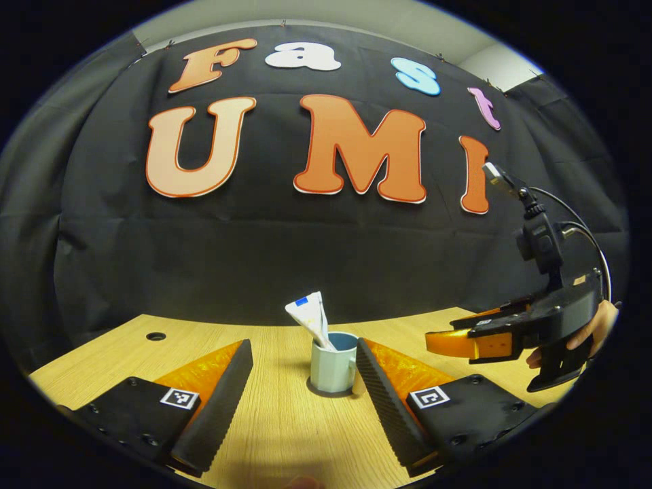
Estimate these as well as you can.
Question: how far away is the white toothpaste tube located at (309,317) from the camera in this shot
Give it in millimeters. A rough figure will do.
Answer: 289

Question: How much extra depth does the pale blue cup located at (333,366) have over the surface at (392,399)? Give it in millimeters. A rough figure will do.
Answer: 222

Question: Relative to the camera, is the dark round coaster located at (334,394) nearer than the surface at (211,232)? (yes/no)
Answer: Yes.

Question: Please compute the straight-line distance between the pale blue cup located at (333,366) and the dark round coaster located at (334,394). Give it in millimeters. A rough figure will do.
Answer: 109

